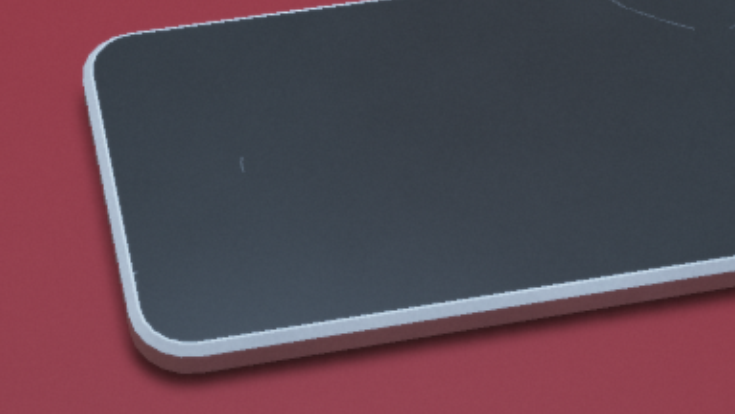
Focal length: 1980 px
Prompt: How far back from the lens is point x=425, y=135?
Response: 36.1 cm

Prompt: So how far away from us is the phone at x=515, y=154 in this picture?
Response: 36.0 cm

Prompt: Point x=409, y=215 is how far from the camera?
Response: 35.0 cm

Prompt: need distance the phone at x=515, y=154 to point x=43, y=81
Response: 9.1 cm

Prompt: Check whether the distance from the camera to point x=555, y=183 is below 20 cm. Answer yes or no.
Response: No

